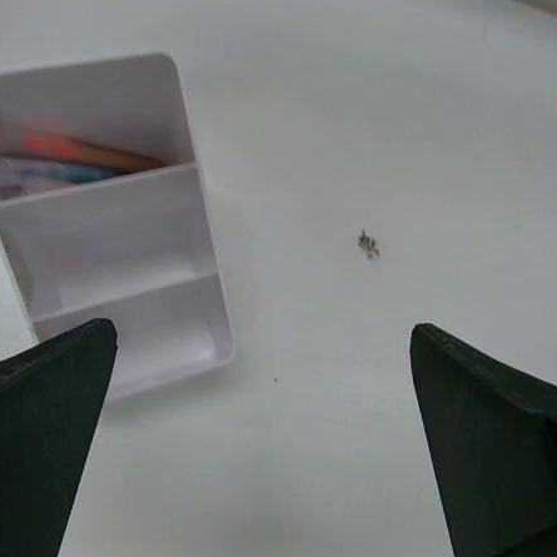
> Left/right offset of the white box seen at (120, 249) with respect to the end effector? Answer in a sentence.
Relative to the jaws, the side-to-side position of the white box is 9.9 cm left.
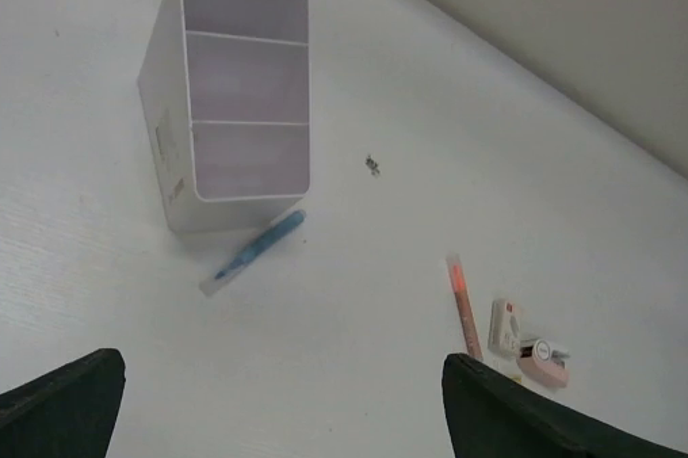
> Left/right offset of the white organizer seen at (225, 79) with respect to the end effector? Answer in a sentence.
Relative to the jaws, the side-to-side position of the white organizer is 5.3 cm left.
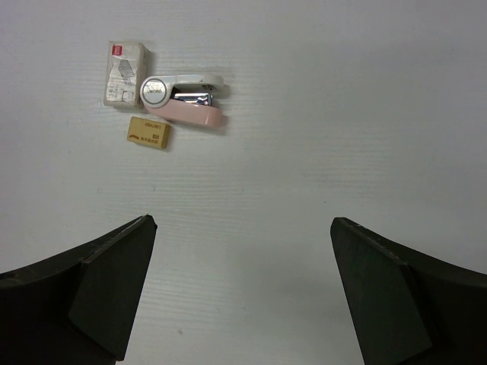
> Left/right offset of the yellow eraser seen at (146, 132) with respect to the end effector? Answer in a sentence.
Relative to the jaws, the side-to-side position of the yellow eraser seen at (146, 132) is 8.1 cm left.
